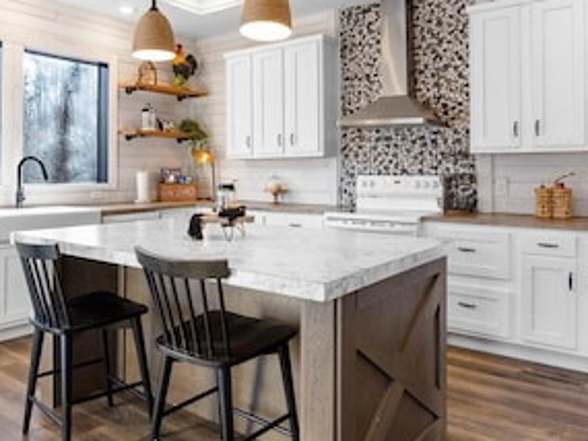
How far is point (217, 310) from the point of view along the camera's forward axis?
2530 mm

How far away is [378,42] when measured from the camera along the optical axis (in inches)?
195

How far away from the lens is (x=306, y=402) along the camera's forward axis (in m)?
1.93

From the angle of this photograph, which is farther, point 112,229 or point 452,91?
point 452,91

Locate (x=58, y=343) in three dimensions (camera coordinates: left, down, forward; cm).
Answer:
(112, 57, 262)

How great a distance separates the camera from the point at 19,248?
2.37 metres

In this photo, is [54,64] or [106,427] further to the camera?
[54,64]

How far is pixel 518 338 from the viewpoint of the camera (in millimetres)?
3805

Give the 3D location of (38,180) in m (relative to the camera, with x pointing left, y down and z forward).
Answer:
(2.28, -0.37, 4.76)

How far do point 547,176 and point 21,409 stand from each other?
150 inches

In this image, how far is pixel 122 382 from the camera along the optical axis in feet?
9.58

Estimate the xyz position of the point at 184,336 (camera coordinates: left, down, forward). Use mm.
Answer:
(414, 424, 2080)

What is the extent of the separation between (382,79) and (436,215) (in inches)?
52.9

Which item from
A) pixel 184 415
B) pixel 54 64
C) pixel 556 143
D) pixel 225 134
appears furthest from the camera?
pixel 225 134

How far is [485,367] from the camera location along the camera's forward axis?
372 centimetres

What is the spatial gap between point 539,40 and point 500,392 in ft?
7.75

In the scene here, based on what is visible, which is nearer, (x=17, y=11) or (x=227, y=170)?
(x=17, y=11)

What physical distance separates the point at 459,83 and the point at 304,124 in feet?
4.52

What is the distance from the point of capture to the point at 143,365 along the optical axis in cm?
268

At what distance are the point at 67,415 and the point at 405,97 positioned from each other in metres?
3.43

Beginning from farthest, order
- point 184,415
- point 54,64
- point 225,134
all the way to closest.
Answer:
1. point 225,134
2. point 54,64
3. point 184,415

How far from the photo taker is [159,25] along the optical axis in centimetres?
267

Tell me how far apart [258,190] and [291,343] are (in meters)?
3.53
